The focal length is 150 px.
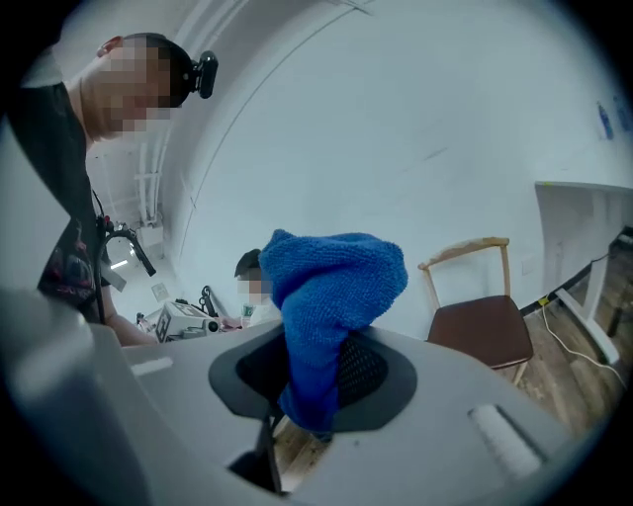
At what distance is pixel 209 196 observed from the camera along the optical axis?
1.357 m

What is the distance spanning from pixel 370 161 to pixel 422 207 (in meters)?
0.328

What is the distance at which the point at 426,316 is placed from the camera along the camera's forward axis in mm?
733

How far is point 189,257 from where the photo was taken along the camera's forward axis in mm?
2314

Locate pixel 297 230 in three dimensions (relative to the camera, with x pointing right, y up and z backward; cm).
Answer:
(-12.6, 12.2, -96.6)

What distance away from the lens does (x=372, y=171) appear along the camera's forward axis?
64.8cm

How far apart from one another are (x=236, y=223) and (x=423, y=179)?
4.578ft

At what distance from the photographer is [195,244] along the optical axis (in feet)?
6.376

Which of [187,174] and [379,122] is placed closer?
[379,122]

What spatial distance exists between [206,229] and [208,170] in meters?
0.720

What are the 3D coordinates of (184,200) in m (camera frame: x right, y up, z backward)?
(-1.962, 0.733, -1.736)

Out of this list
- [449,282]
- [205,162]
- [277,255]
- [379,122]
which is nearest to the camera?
[277,255]

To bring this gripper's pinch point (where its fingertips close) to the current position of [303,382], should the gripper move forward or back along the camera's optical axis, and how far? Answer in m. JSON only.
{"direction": "back", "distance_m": 0.028}

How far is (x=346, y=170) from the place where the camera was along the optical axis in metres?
0.702

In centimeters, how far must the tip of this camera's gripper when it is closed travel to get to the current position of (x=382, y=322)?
100.0

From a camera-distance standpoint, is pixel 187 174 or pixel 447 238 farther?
pixel 187 174

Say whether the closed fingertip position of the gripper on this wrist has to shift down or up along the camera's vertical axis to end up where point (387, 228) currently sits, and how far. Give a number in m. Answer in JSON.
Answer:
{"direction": "up", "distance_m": 0.157}

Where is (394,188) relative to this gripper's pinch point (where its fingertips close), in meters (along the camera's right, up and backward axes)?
(0.373, 0.341, -0.522)

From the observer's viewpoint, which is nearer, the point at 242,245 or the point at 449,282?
the point at 449,282

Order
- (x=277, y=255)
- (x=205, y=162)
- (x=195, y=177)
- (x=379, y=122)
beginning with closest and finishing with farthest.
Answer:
(x=277, y=255), (x=379, y=122), (x=205, y=162), (x=195, y=177)

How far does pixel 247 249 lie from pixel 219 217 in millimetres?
513

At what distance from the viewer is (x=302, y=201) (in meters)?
0.878

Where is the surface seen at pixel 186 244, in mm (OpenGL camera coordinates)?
(-2324, 84, -2178)

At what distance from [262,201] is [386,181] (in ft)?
2.690

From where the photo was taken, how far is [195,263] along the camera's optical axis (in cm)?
221.3

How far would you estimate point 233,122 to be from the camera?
913 mm

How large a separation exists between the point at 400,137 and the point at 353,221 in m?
0.472
